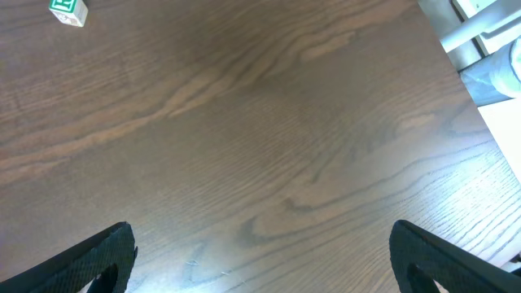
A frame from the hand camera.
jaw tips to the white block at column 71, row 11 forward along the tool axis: 0.31m
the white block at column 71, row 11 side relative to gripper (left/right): left
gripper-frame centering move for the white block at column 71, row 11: 0.25m to the left, then 0.09m up
